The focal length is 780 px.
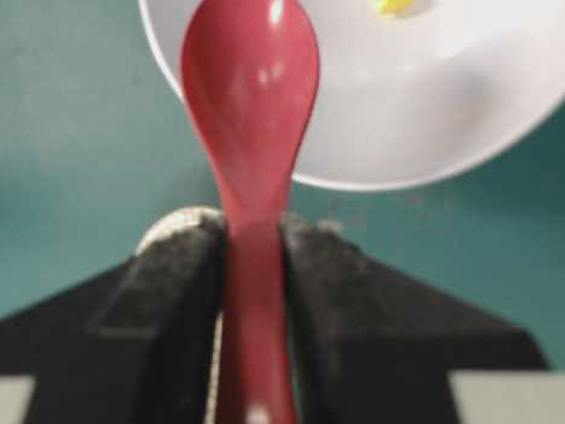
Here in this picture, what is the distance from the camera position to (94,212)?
13.52 inches

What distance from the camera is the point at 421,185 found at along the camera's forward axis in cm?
30.2

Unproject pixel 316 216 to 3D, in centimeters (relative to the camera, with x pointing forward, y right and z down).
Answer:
(31.4, 1.4, 0.2)

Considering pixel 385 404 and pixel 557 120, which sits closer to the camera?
pixel 385 404

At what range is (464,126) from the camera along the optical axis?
0.847 ft

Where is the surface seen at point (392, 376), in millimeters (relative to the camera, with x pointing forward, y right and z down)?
(79, 11, 17)

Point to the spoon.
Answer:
(251, 72)

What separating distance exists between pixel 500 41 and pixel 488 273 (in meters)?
0.09

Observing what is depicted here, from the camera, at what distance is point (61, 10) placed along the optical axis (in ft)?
1.12

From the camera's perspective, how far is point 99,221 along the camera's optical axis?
0.34m

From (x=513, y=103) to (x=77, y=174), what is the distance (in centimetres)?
19.1

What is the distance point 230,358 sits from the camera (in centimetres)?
14.3

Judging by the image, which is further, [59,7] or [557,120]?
[59,7]

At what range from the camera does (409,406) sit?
0.07 metres

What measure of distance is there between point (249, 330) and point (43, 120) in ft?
0.77

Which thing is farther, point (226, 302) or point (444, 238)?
point (444, 238)

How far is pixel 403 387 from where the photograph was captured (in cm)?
7.8

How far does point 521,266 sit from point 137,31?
18.3 centimetres
